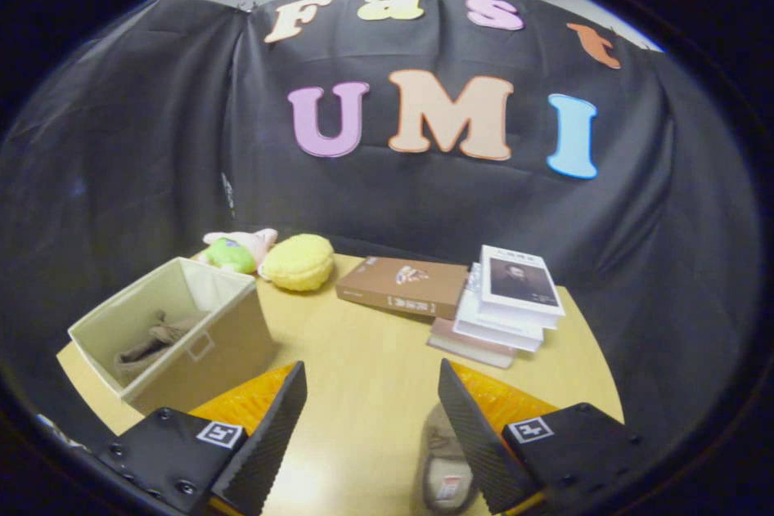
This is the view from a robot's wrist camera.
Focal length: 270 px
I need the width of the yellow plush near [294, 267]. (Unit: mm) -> 164 mm.
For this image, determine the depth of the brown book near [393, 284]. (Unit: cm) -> 55.2 cm.
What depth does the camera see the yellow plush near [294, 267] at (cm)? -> 56.3 cm.
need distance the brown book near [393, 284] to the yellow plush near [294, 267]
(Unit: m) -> 0.214 m.
